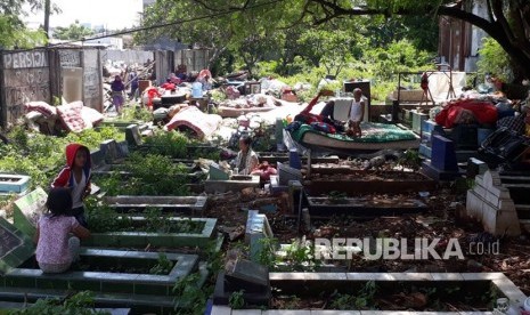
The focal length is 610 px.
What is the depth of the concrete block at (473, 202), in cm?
794.9
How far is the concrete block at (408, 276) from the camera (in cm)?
514.5
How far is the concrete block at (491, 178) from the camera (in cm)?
748.4
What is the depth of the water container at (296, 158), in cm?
1061.7
